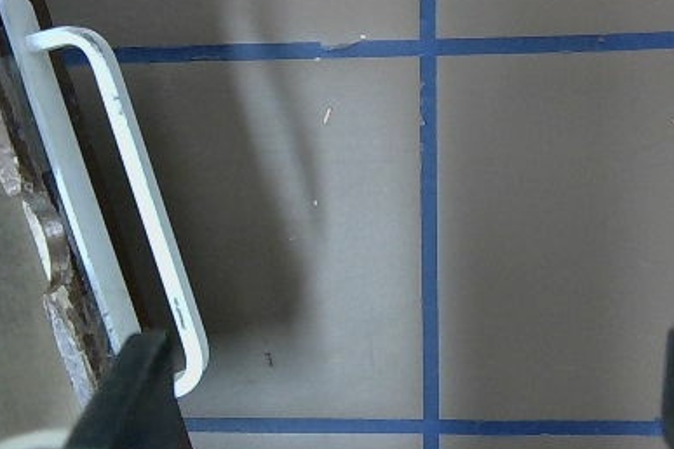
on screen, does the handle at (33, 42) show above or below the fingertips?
Above

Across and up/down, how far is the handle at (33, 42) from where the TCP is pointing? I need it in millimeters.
Left by 157 mm; up by 44 mm

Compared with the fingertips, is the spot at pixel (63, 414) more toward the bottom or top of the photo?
Bottom

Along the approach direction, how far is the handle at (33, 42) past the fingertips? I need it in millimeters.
About 203 mm

